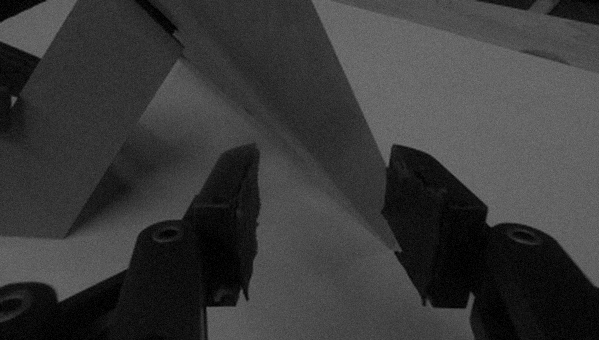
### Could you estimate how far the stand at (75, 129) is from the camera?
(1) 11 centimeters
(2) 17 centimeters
(2) 17 centimeters

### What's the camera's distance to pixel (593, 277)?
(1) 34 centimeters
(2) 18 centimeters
(2) 18 centimeters

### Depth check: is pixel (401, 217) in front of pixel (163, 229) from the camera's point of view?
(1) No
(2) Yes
(1) No

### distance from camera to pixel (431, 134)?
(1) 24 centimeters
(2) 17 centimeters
(1) 24 centimeters

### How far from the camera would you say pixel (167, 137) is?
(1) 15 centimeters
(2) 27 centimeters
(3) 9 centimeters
(2) 27 centimeters

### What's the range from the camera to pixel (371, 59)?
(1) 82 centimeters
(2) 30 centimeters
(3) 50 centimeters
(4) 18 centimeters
(2) 30 centimeters

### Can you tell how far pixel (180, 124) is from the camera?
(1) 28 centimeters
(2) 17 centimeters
(1) 28 centimeters

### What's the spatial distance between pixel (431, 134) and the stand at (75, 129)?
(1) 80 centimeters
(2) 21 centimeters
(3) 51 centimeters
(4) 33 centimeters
(2) 21 centimeters

